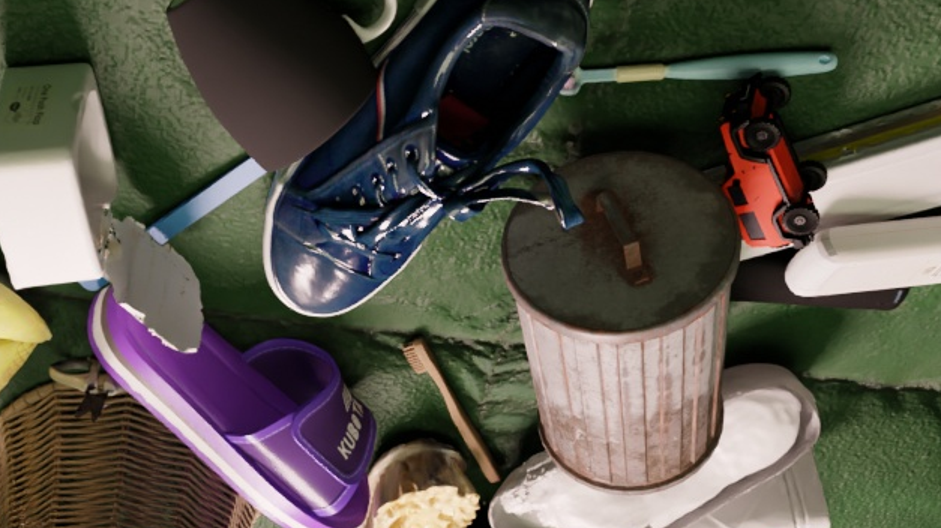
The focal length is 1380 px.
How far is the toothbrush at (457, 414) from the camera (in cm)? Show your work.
Opposite edges: (409, 340), (495, 484)
Actual size parallel to the image plane ≈ 12.3 cm
Size in pixels = √((495 − 409)² + (484 − 340)²) = 168 px
Depth = focal length × actual size ÷ size in pixels = 1380 × 12.3 ÷ 168 = 101.0 cm
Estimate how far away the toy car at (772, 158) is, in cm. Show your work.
Opposite edges: (746, 80), (801, 245)
Actual size parallel to the image plane ≈ 9.8 cm
Size in pixels = √((801 − 746)² + (245 − 80)²) = 174 px
Depth = focal length × actual size ÷ size in pixels = 1380 × 9.8 ÷ 174 = 77.7 cm
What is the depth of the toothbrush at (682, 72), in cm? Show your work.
Opposite edges: (566, 81), (837, 60)
Actual size parallel to the image plane ≈ 15.3 cm
Size in pixels = √((837 − 566)² + (81 − 60)²) = 272 px
Depth = focal length × actual size ÷ size in pixels = 1380 × 15.3 ÷ 272 = 77.6 cm
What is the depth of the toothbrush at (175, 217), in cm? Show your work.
Opposite edges: (81, 286), (258, 165)
Actual size parallel to the image plane ≈ 13.7 cm
Size in pixels = √((258 − 81)² + (286 − 165)²) = 214 px
Depth = focal length × actual size ÷ size in pixels = 1380 × 13.7 ÷ 214 = 88.3 cm
